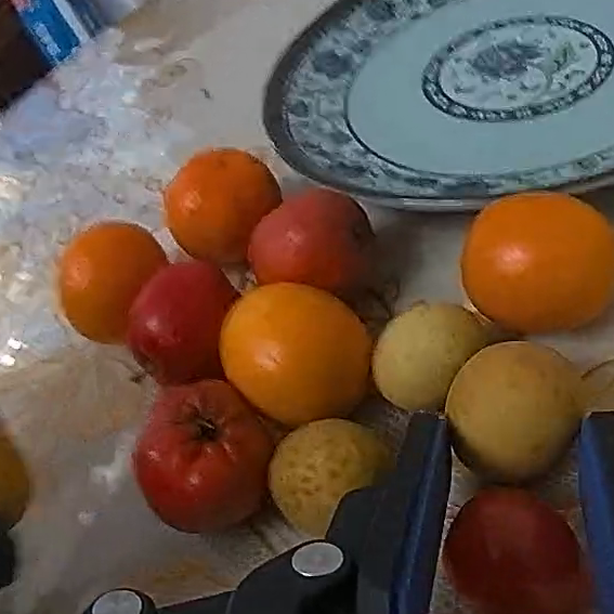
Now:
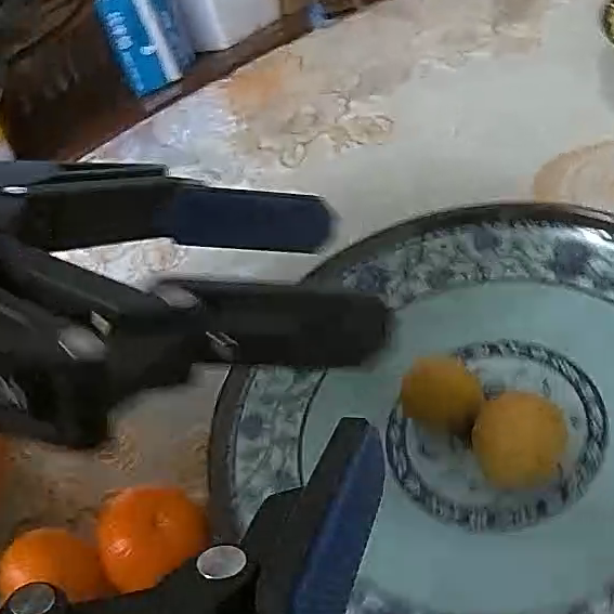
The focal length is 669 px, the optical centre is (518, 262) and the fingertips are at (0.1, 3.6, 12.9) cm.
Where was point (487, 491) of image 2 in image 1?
[524, 97]
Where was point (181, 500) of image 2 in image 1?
[245, 155]
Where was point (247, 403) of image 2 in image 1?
[291, 95]
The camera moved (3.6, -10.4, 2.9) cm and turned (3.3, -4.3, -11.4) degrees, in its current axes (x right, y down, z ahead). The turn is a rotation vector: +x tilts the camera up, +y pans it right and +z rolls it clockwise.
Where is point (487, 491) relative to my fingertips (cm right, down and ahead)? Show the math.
Same point in image 1: (524, 97)
Lens distortion: small
Corrected for the turn = (524, 97) rotated by (-3.3, 4.3, 11.4) degrees = (602, 146)
Parallax in y = 146 - 491 = -345 px
Pixels from centre = 146 - 262 = -116 px
Depth = (focal length * move down - pixels from centre * move ahead) / parallax = (669 * (-10.4) - (-116) * 2.9) / (-345) = (-6957.6 - (-336.4)) / (-345) = -6621.2 / (-345) = 19.2 cm
Right of the camera ~ -0.9 cm
Down from the camera ~ 6.9 cm
Offset = (right, down, depth) - fingertips = (-0.9, 6.9, 19.2) - (0.1, 3.6, 12.9) = (-1.0, 3.3, 6.3) cm
Would closing now pinch that exact spot? no
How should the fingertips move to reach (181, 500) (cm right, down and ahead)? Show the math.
Same point in image 1: (245, 155)
Lens distortion: too large to triangulate
Estimated depth ~ 16.5 cm
Right of the camera ~ -9.6 cm
Down from the camera ~ 6.8 cm
Offset = (right, down, depth) - fingertips = (-9.6, 6.8, 16.5) - (0.1, 3.6, 12.9) = (-9.7, 3.2, 3.6) cm
Would closing now pinch that exact spot? no
